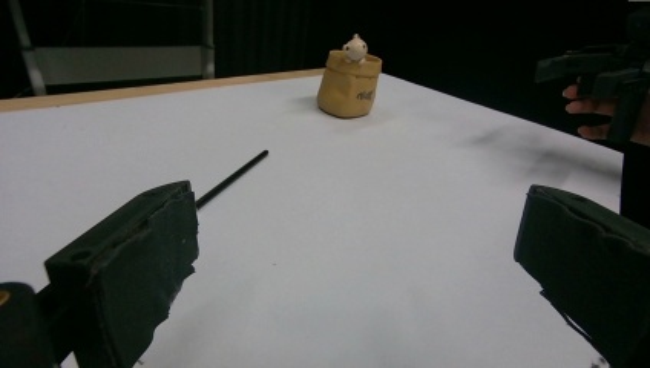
Query: Distance of the point at 249,143 from the lens in centimeters? Format: JSON
Result: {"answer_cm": 35.1}
Query: How much extra distance from the camera does the point at 436,100 have compared with the point at 572,299 in centimeters? Format: JSON
Result: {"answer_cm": 56.1}
Query: Find the distance between the point at 247,180 and the camera. Use centimeters. Format: JSON
Result: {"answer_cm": 28.8}
Query: From the viewpoint of this shot, is the point at 543,160 under 80 cm away? Format: JSON
Result: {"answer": true}
Query: What's the straight distance from the point at 336,336 over to the point at 572,299 in centimeters? Format: JSON
Result: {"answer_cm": 12.5}
Query: Which has the larger depth value, the point at 319,147 or the point at 336,336? Format: JSON
Result: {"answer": "point at 319,147"}
Query: How far do you reckon the point at 436,100 is from the point at 543,160 in centimeters? Format: JSON
Result: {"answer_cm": 24.0}
